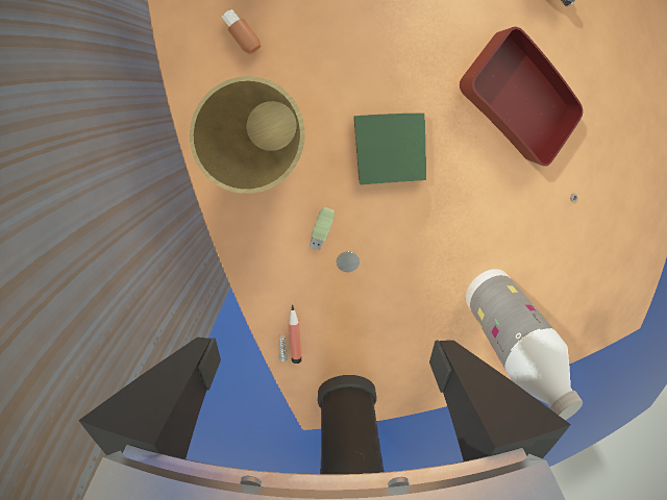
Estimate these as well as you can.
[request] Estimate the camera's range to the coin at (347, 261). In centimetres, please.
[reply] 33.2 cm.
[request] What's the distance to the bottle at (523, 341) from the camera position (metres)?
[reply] 0.242 m.
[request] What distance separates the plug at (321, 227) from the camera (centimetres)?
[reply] 30.7 cm.
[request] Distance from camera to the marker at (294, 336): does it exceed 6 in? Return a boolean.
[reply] True
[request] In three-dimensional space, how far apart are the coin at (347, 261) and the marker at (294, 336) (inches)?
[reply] 4.6 in.
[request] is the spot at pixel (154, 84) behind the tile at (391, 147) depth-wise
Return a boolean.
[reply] True
